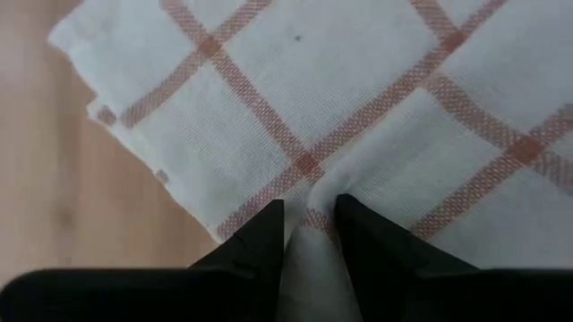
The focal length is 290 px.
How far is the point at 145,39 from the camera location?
11.3 centimetres

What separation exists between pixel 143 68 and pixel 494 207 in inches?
5.37

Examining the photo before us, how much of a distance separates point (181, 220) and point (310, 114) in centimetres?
6.5

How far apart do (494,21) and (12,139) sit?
0.193 m

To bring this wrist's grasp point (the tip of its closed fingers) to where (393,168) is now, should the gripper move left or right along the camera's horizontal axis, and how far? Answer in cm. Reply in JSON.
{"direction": "right", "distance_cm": 2.6}

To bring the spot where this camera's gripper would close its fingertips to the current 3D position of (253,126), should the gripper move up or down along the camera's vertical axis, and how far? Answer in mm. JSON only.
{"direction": "up", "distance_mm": 33}

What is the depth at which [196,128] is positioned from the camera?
0.110m

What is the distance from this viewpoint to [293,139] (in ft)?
0.347

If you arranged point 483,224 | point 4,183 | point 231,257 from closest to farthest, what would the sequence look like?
point 231,257 < point 483,224 < point 4,183

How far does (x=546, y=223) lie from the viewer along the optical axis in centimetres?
9.1

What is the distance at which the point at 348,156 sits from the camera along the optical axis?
0.335 ft

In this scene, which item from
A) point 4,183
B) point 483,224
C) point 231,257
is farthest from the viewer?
point 4,183

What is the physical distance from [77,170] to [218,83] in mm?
70

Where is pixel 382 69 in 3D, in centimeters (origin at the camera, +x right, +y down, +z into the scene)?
(3.3, -3.3, 10.2)

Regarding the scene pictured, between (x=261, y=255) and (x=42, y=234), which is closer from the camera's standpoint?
(x=261, y=255)

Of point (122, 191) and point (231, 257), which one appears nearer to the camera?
point (231, 257)

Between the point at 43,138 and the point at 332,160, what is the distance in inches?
4.74

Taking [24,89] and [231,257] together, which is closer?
[231,257]

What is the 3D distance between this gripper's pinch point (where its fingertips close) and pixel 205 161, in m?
0.046

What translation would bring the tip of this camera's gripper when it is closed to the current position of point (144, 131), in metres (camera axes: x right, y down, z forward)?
(-0.067, -0.032, 0.003)

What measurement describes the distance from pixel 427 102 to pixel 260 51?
62mm

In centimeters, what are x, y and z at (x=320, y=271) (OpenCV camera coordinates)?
(1.1, 3.8, 10.4)

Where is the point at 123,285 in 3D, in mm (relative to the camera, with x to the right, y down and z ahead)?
(-20, 15, 34)

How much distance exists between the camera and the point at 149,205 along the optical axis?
115mm

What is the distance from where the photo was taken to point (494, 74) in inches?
3.70

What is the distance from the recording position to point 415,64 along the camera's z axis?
0.100 metres

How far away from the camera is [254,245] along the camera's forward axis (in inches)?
2.67
